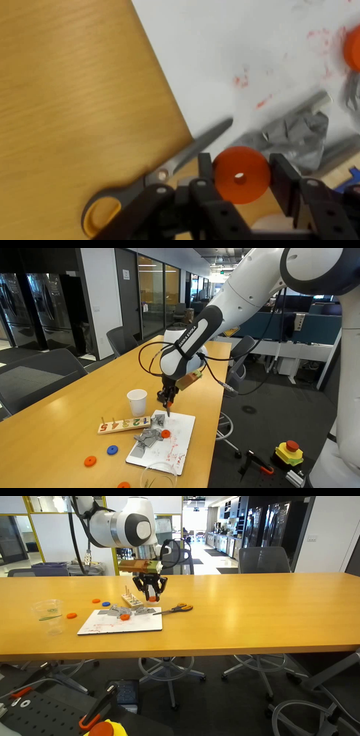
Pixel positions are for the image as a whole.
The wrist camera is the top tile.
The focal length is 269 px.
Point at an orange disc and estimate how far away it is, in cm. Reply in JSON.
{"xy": [242, 189], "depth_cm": 16.7}
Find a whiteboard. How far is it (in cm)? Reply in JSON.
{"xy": [205, 66], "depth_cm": 21.2}
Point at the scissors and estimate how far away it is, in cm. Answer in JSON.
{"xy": [164, 174], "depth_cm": 25.5}
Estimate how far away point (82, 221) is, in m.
0.274
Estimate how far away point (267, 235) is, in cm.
9.5
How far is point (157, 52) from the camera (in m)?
0.208
